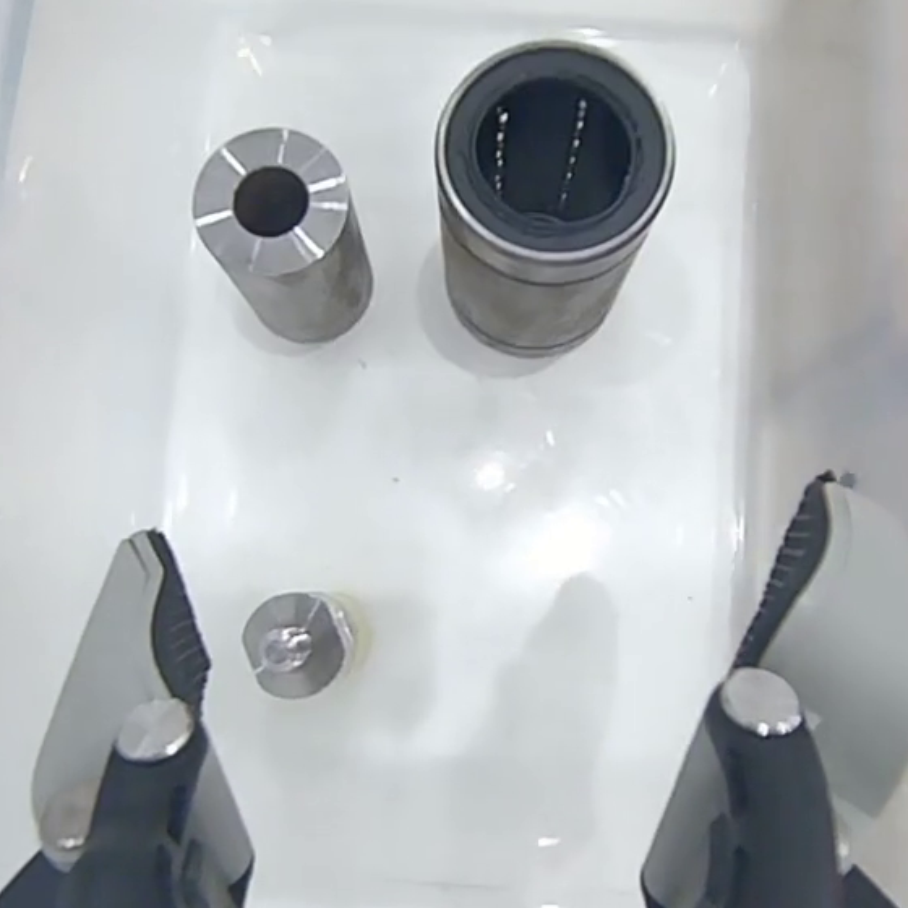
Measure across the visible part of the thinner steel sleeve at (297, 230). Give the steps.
Physical size ≈ 3.4 cm
Opposite edges: (222, 269), (351, 204)
Size in the image = √((351 − 222)² + (269 − 204)²) = 144 px
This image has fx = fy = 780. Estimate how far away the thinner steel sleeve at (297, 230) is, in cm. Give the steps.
Depth = focal length × physical size / size in the image = 780 × 3.4 / 144 = 18.4 cm
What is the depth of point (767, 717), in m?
0.087
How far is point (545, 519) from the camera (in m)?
0.229
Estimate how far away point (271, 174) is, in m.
0.186
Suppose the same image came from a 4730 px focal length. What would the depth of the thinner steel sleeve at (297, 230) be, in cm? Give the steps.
Depth = focal length × physical size / size in the image = 4730 × 3.4 / 144 = 111.7 cm
